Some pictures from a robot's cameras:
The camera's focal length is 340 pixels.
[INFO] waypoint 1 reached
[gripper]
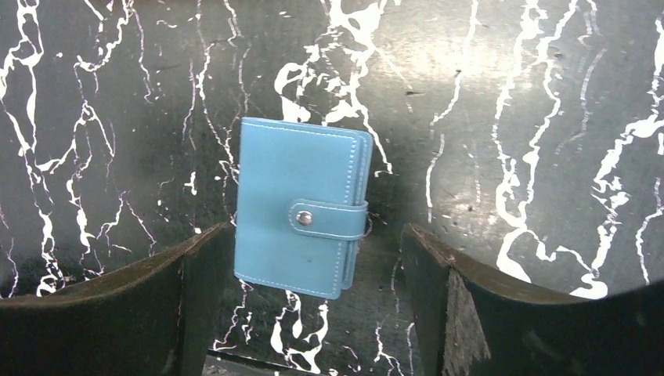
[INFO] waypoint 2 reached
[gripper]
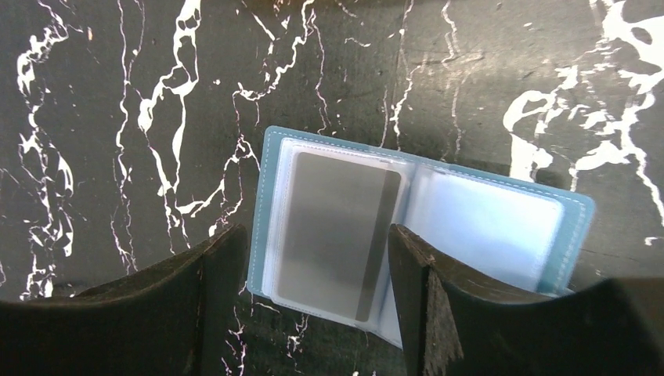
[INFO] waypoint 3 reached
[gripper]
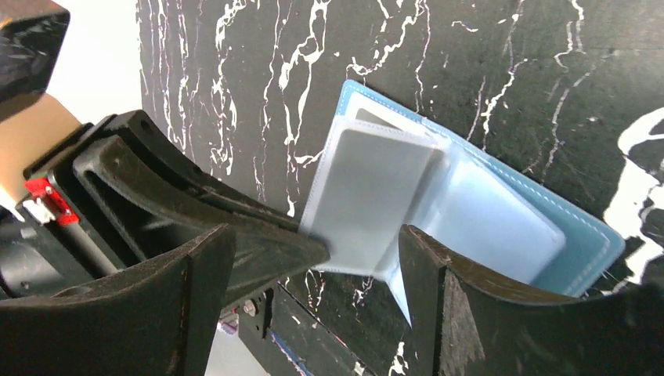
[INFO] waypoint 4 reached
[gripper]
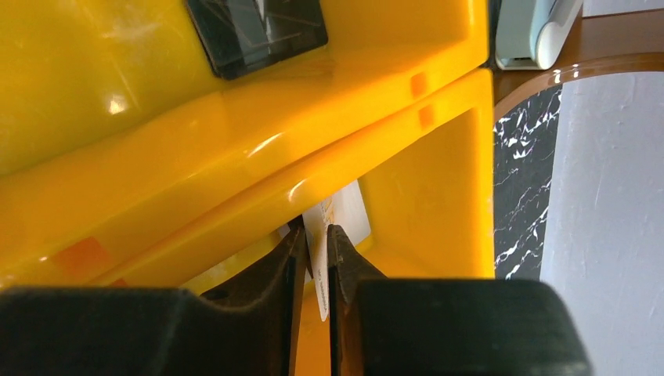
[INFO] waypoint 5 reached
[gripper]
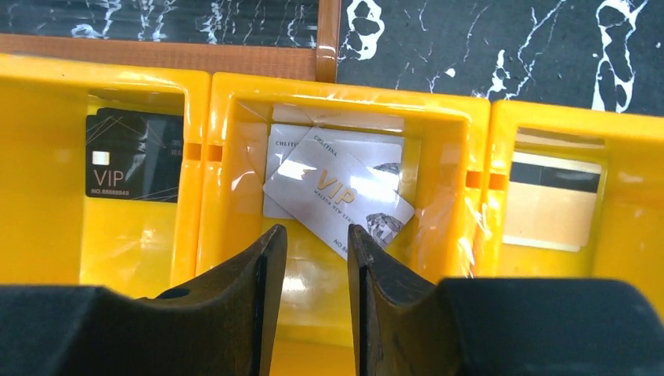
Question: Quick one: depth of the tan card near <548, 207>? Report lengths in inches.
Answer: Looks like 8.5 inches.

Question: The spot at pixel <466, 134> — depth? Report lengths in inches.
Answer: Somewhere near 6.0 inches.

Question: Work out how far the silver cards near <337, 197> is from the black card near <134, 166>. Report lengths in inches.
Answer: Looks like 5.3 inches.

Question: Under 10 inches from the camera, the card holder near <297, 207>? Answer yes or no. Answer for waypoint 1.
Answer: yes

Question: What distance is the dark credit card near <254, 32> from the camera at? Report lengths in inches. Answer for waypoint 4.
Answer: It's 5.3 inches away.

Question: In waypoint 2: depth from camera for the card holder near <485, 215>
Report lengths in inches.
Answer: 5.9 inches or so.

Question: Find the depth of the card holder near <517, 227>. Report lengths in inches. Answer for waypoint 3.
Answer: 5.6 inches or so.

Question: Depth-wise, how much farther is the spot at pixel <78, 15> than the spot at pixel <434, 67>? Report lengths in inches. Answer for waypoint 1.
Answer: By about 1.2 inches.

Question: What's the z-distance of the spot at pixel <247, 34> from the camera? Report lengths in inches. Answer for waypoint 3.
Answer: About 11.2 inches.

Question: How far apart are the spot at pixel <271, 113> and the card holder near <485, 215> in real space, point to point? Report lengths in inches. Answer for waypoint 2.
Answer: Roughly 4.8 inches.

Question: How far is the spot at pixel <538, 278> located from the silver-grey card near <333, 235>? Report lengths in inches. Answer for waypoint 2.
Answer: I'd say 3.8 inches.

